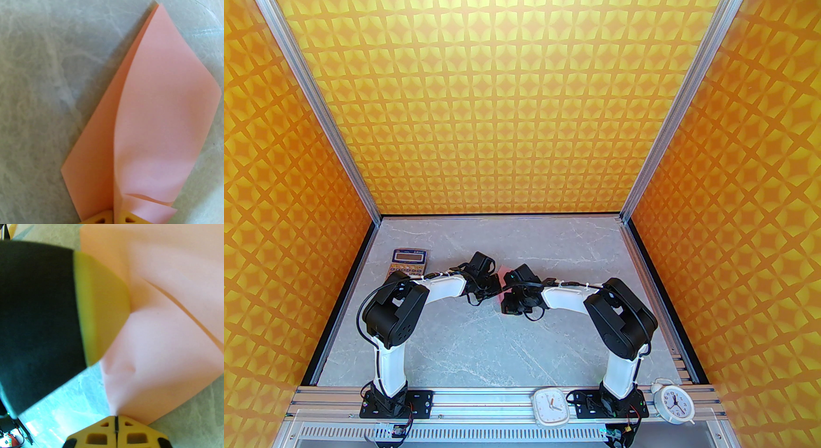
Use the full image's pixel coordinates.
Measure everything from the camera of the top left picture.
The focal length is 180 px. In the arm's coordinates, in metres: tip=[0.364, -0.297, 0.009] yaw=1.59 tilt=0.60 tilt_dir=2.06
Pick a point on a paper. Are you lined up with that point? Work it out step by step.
Paper: pixel (158, 104)
Spot straight below the gripper: (100, 208)
Gap right in the image ≈ 0.032 m
Gap up in the image ≈ 0.056 m
Image right, in the arm's axes = (cos(yaw), sin(yaw)) = (cos(1.59), sin(1.59)) = (-0.019, 1.000)
Image up, in the arm's axes = (-sin(yaw), cos(yaw)) = (-1.000, -0.019)
Move = gap right × image right + gap up × image up = 0.032 × (-0.019, 1.000) + 0.056 × (-1.000, -0.019) = (-0.057, 0.031) m
Goal = tip + move = (0.364, -0.297) + (-0.057, 0.031) = (0.307, -0.266) m
Distance to move = √((-0.057)² + 0.031²) = 0.065 m
Lined up (within 0.02 m)? 0.065 ≥ 0.02, so no
